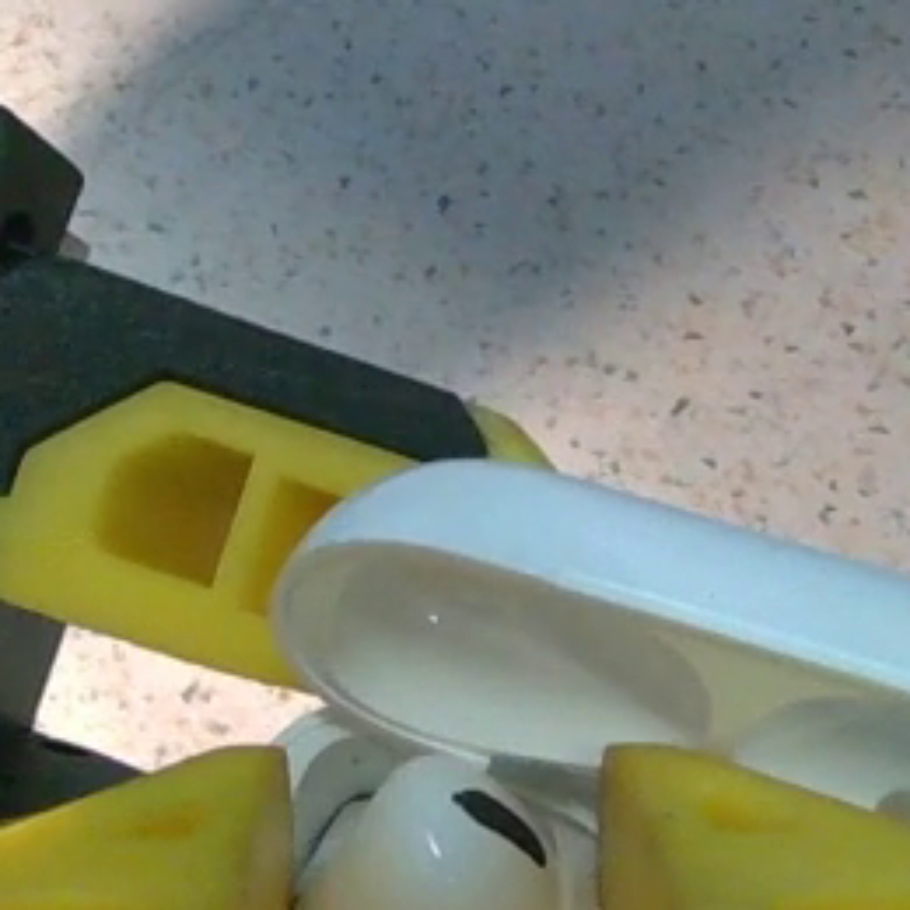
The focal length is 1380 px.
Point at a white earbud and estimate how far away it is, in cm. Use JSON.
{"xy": [446, 897], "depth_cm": 8.4}
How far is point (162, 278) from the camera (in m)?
0.344
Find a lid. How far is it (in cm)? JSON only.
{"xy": [484, 610], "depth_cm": 9.0}
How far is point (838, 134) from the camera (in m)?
0.272
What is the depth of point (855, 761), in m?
0.086
